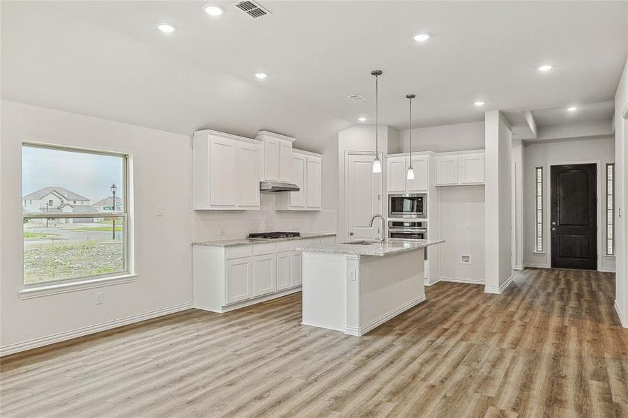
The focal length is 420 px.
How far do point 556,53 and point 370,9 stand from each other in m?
2.21

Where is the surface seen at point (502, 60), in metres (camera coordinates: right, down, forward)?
(1.95, -1.54, 4.34)

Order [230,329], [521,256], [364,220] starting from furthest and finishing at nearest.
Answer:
1. [521,256]
2. [364,220]
3. [230,329]

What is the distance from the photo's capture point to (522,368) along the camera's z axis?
3465mm

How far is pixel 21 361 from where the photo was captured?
11.9ft

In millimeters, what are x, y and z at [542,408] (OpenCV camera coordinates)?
(1503, 1313, 2764)

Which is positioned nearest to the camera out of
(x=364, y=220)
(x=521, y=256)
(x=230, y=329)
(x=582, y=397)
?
(x=582, y=397)

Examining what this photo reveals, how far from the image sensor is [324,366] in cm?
351

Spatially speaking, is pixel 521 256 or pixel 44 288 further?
pixel 521 256

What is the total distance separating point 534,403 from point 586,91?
444 cm

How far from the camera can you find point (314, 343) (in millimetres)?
4125

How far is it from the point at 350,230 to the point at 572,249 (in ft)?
16.6

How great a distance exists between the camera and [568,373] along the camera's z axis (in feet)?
11.0

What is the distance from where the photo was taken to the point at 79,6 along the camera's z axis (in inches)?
125

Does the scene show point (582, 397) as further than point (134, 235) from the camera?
No

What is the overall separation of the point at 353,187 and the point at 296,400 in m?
5.10

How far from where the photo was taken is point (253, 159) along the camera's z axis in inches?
240

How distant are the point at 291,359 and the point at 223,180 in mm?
2766

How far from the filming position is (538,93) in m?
5.61

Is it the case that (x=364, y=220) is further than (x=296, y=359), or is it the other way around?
(x=364, y=220)

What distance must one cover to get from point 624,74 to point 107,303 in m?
6.16

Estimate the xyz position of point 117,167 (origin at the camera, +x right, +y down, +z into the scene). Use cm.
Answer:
(-226, -48, 484)

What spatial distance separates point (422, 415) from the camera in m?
2.68
